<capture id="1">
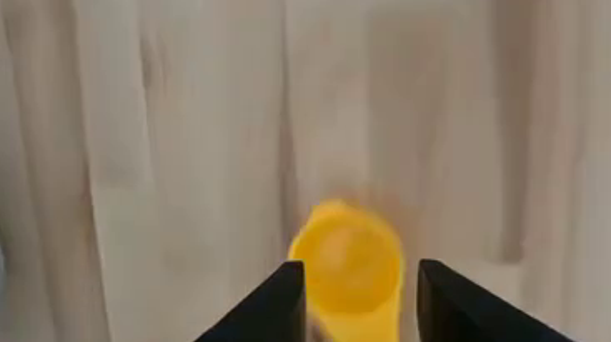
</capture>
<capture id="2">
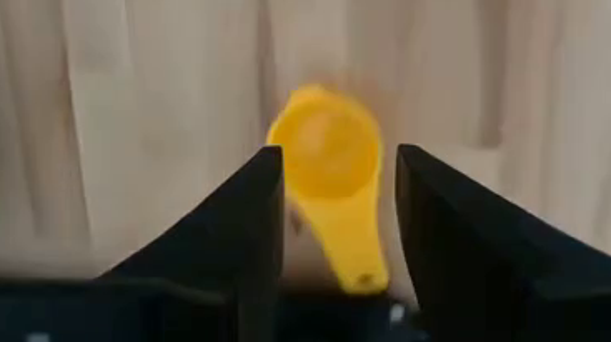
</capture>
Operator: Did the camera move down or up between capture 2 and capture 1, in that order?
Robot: up
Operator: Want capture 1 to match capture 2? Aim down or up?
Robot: down
